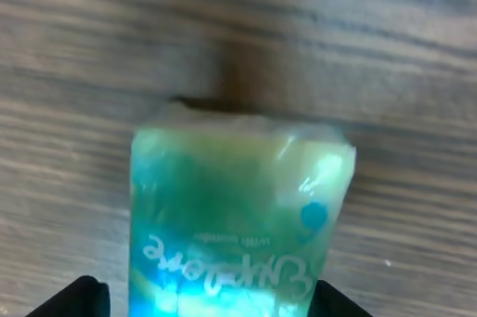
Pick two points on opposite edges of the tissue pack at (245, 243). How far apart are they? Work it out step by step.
Real size ~ 4.5 cm
Edges: (130, 242), (328, 245)
Size in pixels = sqrt((328 - 130)**2 + (245 - 242)**2) = 198 px
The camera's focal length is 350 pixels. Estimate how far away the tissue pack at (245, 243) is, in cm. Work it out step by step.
Depth = focal length * real size / size in pixels = 350 * 4.5 / 198 = 8.0 cm
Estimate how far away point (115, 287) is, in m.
0.130
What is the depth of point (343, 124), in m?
0.100
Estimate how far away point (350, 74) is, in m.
0.095
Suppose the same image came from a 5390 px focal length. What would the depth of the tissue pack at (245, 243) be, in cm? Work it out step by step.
Depth = focal length * real size / size in pixels = 5390 * 4.5 / 198 = 122.5 cm
